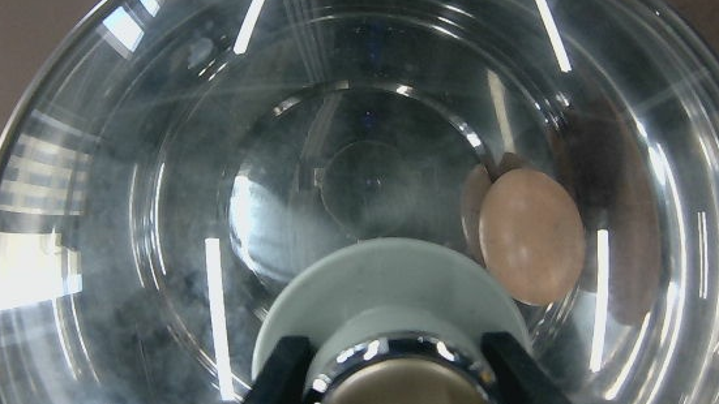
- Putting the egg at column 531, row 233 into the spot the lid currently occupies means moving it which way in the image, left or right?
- left
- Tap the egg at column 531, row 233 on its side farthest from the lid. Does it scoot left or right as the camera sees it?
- left
